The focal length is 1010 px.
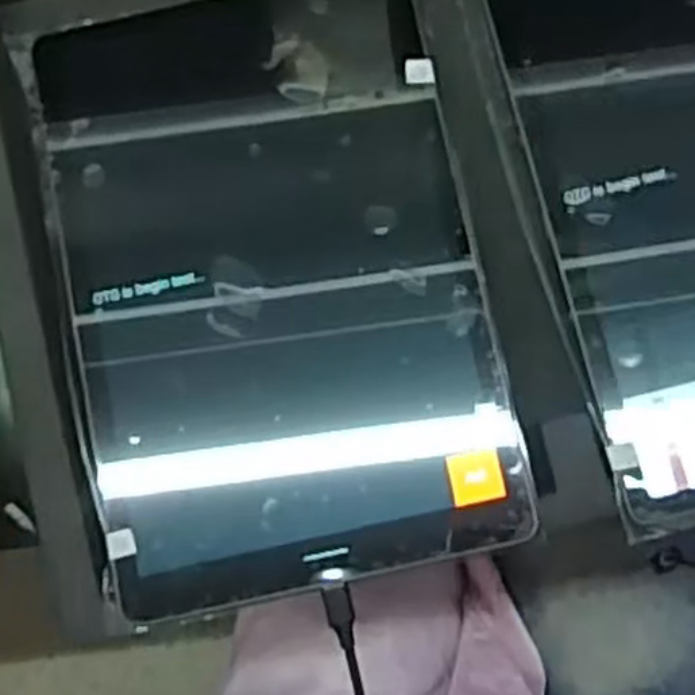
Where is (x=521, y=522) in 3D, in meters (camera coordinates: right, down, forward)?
(0.068, 0.069, 0.390)

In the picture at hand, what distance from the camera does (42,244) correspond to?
43.4cm

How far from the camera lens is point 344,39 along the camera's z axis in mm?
442

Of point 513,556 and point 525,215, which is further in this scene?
point 513,556

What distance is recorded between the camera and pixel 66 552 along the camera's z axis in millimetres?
411

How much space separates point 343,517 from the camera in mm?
399

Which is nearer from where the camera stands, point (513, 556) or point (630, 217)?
point (630, 217)

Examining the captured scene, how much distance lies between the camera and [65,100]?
45.1cm

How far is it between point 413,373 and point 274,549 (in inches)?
3.50

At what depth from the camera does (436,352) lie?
0.41m

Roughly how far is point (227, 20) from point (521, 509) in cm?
25.0

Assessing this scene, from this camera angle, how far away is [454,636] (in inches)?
23.83

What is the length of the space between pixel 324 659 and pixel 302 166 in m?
0.30

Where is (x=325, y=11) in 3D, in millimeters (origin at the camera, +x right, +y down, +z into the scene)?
(-9, -148, 450)

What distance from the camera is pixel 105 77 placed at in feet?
1.48

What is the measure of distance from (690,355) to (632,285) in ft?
0.12

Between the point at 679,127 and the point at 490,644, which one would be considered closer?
the point at 679,127

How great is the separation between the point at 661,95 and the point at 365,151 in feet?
0.41

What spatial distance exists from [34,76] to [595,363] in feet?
0.89

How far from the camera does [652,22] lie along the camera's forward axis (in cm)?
43.1

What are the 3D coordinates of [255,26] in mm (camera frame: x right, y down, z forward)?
(-40, -142, 455)
